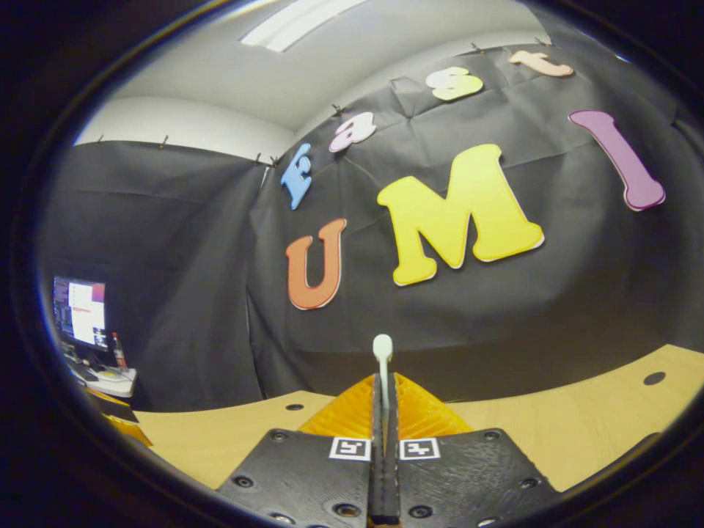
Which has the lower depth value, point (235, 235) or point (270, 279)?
point (270, 279)

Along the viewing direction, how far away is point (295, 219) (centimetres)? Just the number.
99.0

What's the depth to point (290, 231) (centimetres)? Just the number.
99.2

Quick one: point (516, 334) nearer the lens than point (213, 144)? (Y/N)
Y

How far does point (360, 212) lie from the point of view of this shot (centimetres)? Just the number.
71.3

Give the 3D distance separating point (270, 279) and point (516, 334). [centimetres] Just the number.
95.5

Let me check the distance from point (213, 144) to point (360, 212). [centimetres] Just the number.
165.8

